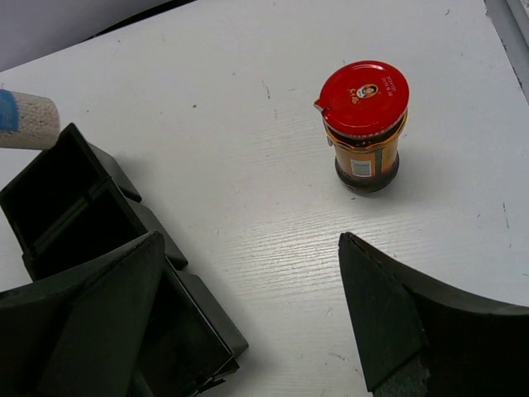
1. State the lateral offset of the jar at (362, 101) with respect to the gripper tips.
My estimate is 3.1 inches right.
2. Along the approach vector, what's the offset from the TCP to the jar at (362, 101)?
5.1 inches or so.
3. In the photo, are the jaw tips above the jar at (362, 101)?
No.
